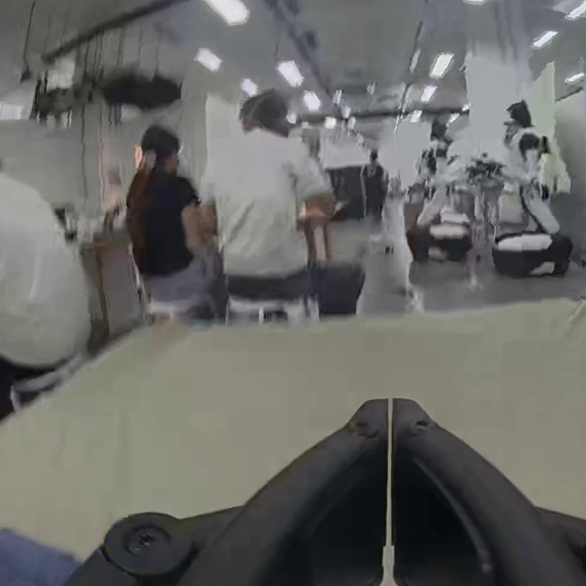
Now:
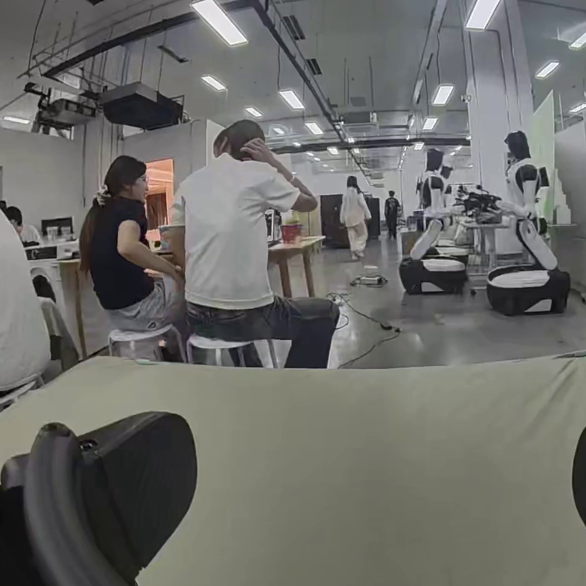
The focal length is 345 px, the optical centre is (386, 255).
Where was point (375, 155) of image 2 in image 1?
[372, 126]
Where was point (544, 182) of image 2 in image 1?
[546, 150]
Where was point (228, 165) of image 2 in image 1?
[261, 138]
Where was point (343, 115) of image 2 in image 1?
[341, 87]
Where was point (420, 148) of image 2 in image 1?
[418, 118]
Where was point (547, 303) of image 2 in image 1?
[550, 265]
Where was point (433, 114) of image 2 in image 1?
[430, 84]
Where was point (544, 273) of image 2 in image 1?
[547, 237]
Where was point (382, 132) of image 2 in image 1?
[379, 103]
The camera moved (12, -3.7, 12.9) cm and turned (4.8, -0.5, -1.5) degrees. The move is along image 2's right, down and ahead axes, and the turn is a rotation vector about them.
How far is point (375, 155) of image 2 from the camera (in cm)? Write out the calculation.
In image 1: (372, 126)
Lens distortion: too large to triangulate
Depth by eye ≈ 784.3 cm
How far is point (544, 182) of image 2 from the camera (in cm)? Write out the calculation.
In image 1: (546, 150)
Lens distortion: too large to triangulate
Depth by eye ≈ 261.6 cm
